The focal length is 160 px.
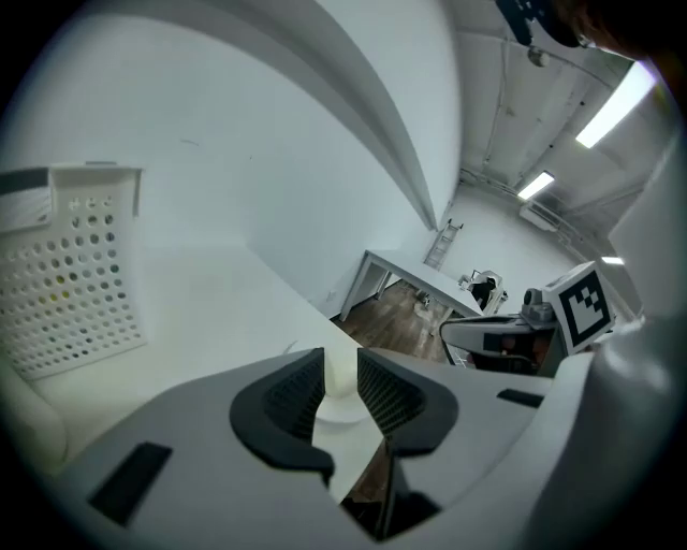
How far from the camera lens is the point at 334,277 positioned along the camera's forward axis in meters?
1.12

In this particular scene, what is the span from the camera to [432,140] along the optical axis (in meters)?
0.94

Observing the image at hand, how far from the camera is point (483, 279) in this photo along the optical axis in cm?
220.0

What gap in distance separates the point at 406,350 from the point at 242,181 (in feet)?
5.85

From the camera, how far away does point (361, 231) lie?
1.09m

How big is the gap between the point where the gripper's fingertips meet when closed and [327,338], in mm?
201

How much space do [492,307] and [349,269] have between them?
103.42 inches

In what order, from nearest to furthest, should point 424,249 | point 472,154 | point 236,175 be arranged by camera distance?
point 236,175 → point 472,154 → point 424,249

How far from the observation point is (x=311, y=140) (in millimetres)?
480

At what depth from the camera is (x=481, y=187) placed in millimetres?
3184

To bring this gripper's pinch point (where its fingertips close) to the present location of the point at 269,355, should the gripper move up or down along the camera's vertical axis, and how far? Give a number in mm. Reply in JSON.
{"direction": "down", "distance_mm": 72}

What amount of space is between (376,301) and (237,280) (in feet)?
6.69

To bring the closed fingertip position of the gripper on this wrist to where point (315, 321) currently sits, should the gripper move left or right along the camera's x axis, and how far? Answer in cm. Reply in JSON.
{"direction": "left", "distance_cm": 6.5}

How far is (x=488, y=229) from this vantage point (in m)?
3.32

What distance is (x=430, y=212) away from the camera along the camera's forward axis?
2.15 meters

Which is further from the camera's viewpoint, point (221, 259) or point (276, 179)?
point (276, 179)

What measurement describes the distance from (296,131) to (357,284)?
45.95 inches

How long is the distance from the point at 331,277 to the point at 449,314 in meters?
1.59

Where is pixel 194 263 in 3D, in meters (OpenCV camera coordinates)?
(-0.364, -0.023, 0.318)

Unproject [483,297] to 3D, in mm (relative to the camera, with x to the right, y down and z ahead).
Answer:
(2406, 408, 2236)

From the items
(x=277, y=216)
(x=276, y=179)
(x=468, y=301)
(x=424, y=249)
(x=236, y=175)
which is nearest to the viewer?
(x=236, y=175)

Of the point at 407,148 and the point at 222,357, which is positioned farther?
the point at 407,148

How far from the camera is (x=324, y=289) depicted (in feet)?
3.59

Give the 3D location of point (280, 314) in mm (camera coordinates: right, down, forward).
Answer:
(-124, 83, 309)

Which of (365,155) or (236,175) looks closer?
(236,175)

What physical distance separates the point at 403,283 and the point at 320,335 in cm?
341.7

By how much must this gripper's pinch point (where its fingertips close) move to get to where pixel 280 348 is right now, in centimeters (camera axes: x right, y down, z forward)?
(-10.8, 6.9, 12.9)
